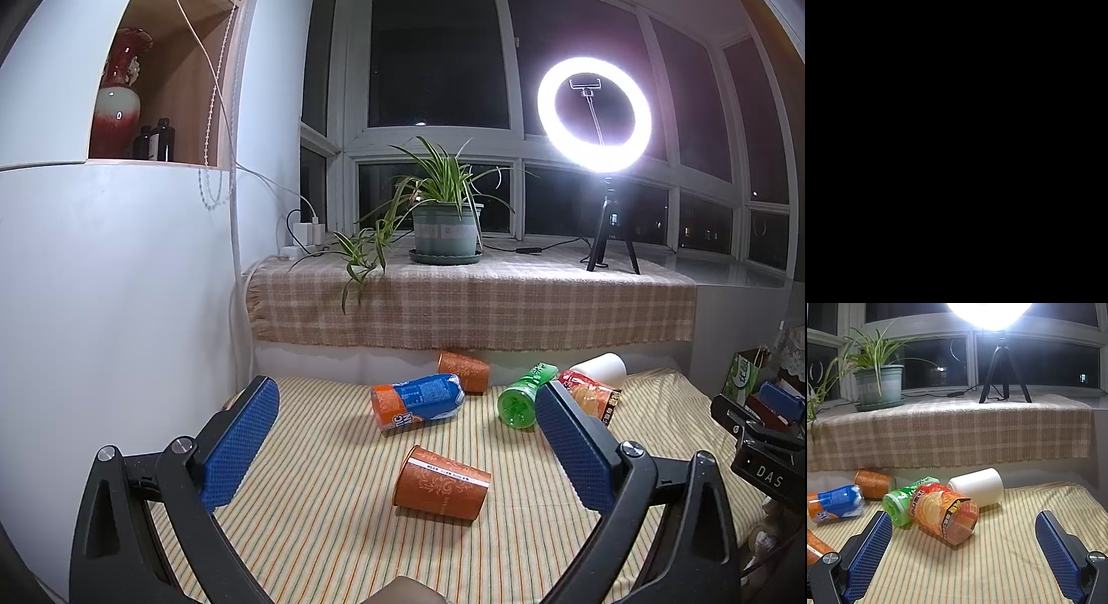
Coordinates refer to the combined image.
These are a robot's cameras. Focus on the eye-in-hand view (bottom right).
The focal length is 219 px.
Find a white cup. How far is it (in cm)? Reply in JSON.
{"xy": [977, 489], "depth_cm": 40.2}
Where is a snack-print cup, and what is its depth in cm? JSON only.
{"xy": [947, 515], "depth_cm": 30.6}
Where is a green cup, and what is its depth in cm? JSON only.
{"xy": [901, 505], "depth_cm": 35.7}
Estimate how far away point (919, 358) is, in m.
1.116
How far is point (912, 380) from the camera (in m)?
1.164
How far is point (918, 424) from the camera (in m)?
0.459
